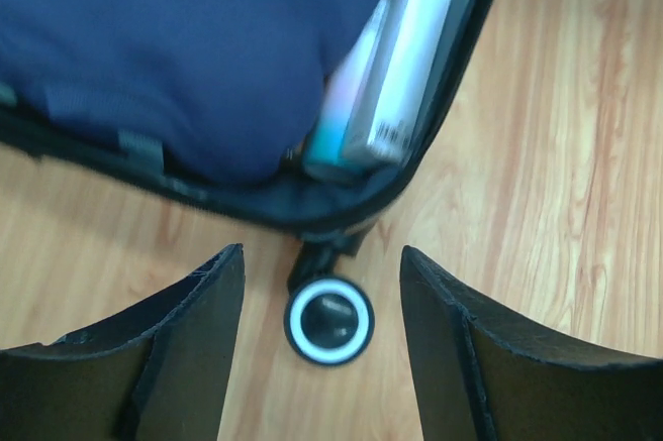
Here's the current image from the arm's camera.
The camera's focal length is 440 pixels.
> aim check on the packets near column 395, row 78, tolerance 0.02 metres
no
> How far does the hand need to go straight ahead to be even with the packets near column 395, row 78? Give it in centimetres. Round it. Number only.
9
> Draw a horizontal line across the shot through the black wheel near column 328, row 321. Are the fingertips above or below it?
above
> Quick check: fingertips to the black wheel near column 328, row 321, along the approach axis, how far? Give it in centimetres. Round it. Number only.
4
